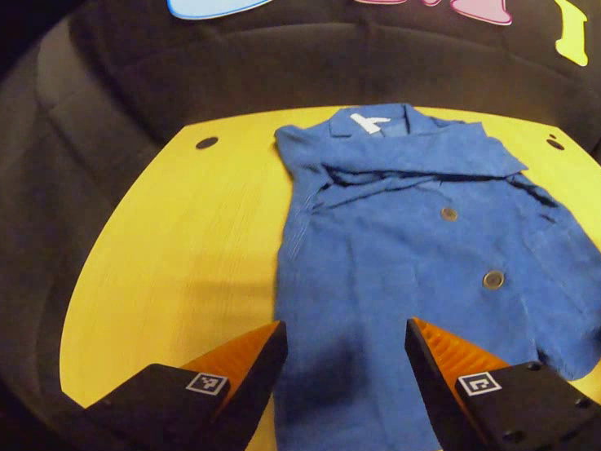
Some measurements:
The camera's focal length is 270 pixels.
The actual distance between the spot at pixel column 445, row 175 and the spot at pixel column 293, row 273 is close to 264 millimeters.
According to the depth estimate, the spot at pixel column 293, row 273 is 264 millimeters from the camera.
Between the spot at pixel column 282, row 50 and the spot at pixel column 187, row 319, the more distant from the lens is the spot at pixel column 282, row 50.
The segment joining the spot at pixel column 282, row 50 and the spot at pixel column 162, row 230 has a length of 466 millimeters.
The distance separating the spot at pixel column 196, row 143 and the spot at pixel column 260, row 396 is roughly 594 millimeters.
